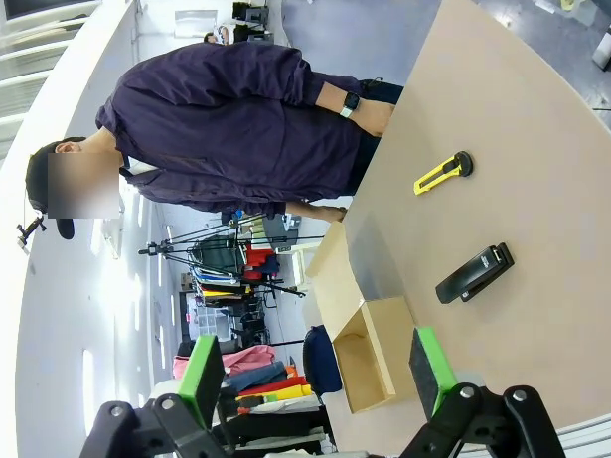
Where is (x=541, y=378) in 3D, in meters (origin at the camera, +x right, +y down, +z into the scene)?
(0.291, 0.182, 0.350)

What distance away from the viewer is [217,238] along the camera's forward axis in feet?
14.862

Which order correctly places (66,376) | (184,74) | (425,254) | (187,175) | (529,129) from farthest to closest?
(66,376) → (187,175) → (184,74) → (425,254) → (529,129)

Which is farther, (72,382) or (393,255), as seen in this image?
(72,382)

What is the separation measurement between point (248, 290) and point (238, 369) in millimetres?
3358

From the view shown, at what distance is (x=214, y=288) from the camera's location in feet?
17.355

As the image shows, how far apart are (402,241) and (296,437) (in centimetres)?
187.2

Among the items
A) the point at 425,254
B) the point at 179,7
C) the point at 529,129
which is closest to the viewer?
the point at 529,129

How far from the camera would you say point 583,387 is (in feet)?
0.936

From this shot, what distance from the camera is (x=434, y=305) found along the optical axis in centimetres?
57.7

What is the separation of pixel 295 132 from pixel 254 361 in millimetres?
1882

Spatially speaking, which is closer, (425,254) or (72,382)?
(425,254)

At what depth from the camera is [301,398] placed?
2.045 metres

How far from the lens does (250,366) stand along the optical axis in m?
2.258

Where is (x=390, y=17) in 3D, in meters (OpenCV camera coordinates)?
(0.542, -1.359, 1.995)

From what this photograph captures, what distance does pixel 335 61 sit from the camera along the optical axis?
111.57 inches

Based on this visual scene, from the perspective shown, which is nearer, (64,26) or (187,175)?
(187,175)

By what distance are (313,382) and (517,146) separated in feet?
2.974

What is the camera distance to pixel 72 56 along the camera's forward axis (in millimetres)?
2960

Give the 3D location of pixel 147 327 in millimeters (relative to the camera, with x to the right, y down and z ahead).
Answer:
(-2734, 1686, 5672)

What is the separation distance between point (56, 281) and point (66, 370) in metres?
0.807

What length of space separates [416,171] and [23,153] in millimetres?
3123

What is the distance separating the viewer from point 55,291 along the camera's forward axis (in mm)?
2646
